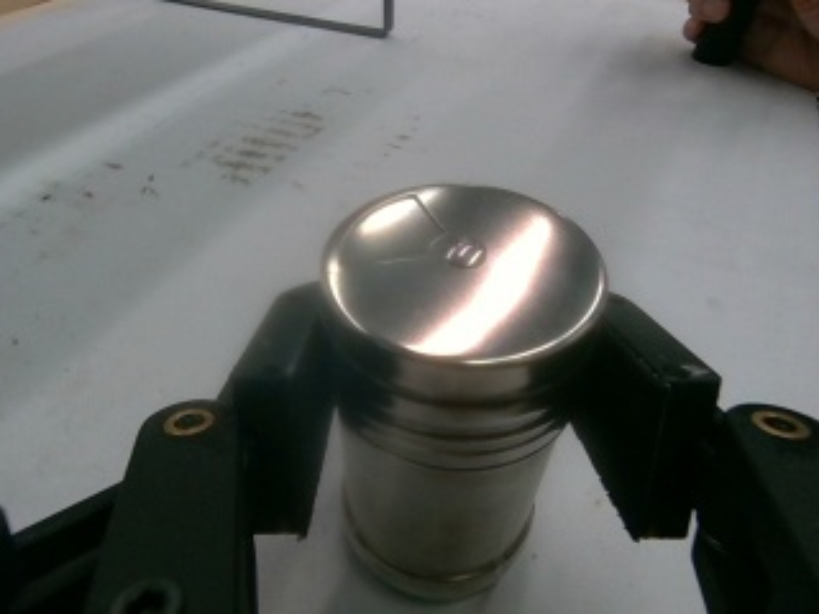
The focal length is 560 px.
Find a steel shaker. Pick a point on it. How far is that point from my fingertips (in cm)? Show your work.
Where the fingertips would meet: at (442, 345), depth ≈ 11.4 cm
Steel shaker: at (464, 272), depth ≈ 7.2 cm
Forward = object depth - fingertip depth = 7.2 - 11.4 = -4.2 cm
Right of the fingertips ≈ -0.1 cm
Down from the fingertips ≈ -1.2 cm
Distance = √(forward² + right² + down²) = √((-4.2)² + (-0.1)² + (-1.2)²) = 4.4 cm
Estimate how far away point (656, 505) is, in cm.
7.4
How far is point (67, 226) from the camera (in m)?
0.216
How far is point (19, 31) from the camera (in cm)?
37.4
